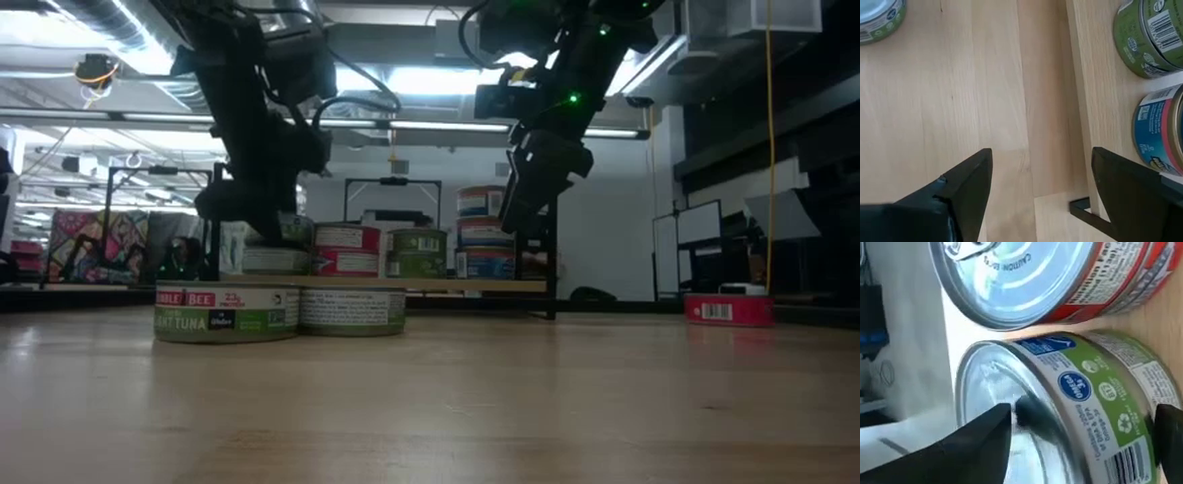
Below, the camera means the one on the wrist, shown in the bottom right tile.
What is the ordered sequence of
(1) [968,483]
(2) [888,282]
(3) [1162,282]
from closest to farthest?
(1) [968,483] → (3) [1162,282] → (2) [888,282]

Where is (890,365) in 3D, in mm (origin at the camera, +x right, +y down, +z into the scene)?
(-995, 23, 2633)

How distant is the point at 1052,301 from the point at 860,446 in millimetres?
3869

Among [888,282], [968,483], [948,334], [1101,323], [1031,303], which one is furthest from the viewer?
[888,282]

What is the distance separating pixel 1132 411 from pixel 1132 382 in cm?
1.2

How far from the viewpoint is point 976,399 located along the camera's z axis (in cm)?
13.0

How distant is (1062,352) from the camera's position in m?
0.111

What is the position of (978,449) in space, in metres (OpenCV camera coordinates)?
(-0.009, 0.019, 0.072)

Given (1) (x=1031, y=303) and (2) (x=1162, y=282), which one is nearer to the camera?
(1) (x=1031, y=303)

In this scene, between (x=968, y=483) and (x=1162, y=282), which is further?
(x=1162, y=282)

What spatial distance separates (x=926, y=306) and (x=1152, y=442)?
209.5cm

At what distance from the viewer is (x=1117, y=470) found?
3.79 inches

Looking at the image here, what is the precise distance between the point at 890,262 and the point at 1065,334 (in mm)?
2465

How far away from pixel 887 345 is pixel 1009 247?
267.3 cm

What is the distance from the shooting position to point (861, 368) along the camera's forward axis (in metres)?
2.948

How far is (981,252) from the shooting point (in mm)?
119

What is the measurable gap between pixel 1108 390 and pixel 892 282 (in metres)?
2.485

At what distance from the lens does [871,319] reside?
247.4 cm

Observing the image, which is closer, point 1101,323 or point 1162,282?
point 1162,282

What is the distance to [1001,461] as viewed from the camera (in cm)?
8.6

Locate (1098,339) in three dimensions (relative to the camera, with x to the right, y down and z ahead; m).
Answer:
(0.031, -0.009, 0.131)

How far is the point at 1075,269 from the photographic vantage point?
8.8cm

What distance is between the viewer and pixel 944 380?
6.842ft
